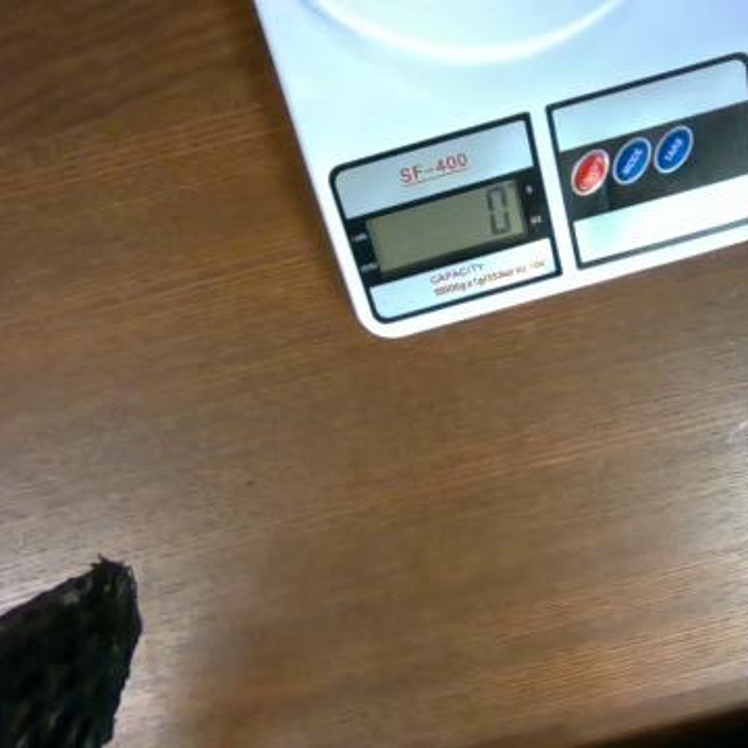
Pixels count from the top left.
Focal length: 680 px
1. More than 0.7 centimetres wide: is that true of the grey display? Return a boolean.
True
2. What is the depth value of the white digital scale?
22.0 centimetres.
3. Could you tell me how long the grey display is in the real world?
5.1 centimetres.
4. Give the depth of the round blue button near (x=678, y=142) relative to the camera.
22.5 centimetres.
5. Estimate depth: the grey display.
22.9 centimetres.
